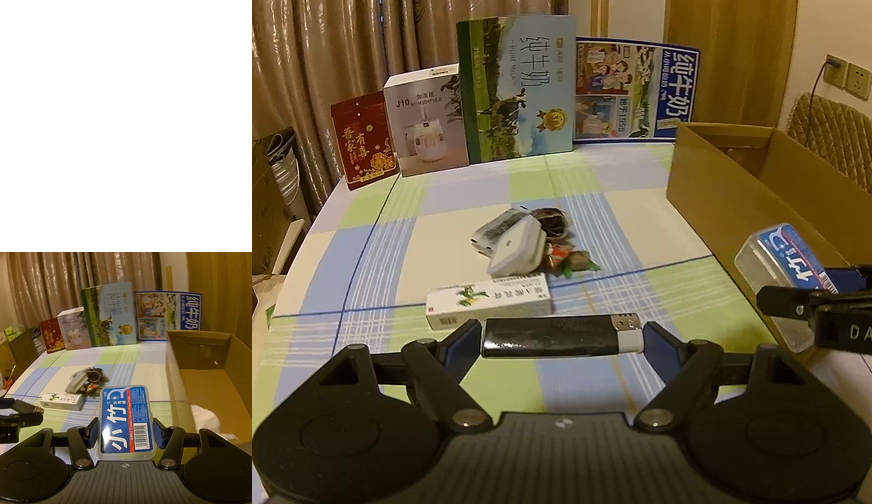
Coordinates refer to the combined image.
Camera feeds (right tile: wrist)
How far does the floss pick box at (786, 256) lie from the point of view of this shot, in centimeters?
About 17.1cm.
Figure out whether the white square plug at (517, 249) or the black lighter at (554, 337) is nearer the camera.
The black lighter.
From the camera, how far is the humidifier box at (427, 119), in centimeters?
About 48.5cm.
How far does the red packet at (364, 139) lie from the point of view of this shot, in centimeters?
About 47.4cm.
